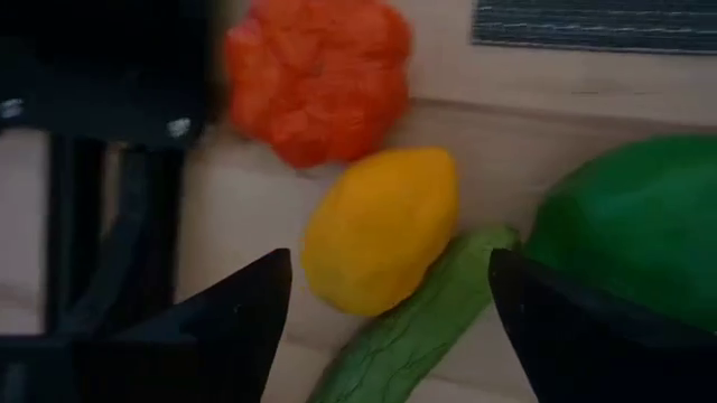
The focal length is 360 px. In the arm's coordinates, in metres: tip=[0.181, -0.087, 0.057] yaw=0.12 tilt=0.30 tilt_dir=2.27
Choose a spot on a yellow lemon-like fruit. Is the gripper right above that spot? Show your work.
Yellow lemon-like fruit: pixel (379, 228)
Where the gripper would land: (401, 246)
Error right in the image: about -0.008 m
Error up in the image: about 0.007 m
Image right, in the arm's axes = (cos(yaw), sin(yaw)) = (cos(0.12), sin(0.12)) = (0.993, 0.120)
Image up, in the arm's axes = (-sin(yaw), cos(yaw)) = (-0.120, 0.993)
Move = error right * image right + error up * image up = -0.008 * (0.993, 0.120) + 0.007 * (-0.120, 0.993) = (-0.009, 0.006) m
Target = tip + move = (0.181, -0.087) + (-0.009, 0.006) = (0.172, -0.081) m
Distance to move = sqrt((-0.009)^2 + 0.006^2) = 0.011 m
Lined up (within 0.02 m)? 0.011 < 0.02, so yes
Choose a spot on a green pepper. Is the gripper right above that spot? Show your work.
Green pepper: pixel (627, 213)
Where the gripper would land: (401, 246)
Error right in the image: about 0.072 m
Error up in the image: about 0.016 m
Image right, in the arm's axes = (cos(yaw), sin(yaw)) = (cos(0.12), sin(0.12)) = (0.993, 0.120)
Image up, in the arm's axes = (-sin(yaw), cos(yaw)) = (-0.120, 0.993)
Move = error right * image right + error up * image up = 0.072 * (0.993, 0.120) + 0.016 * (-0.120, 0.993) = (0.070, 0.025) m
Target = tip + move = (0.181, -0.087) + (0.070, 0.025) = (0.251, -0.062) m
Distance to move = sqrt(0.070^2 + 0.025^2) = 0.074 m
Lined up (within 0.02 m)? 0.074 >= 0.02, so no
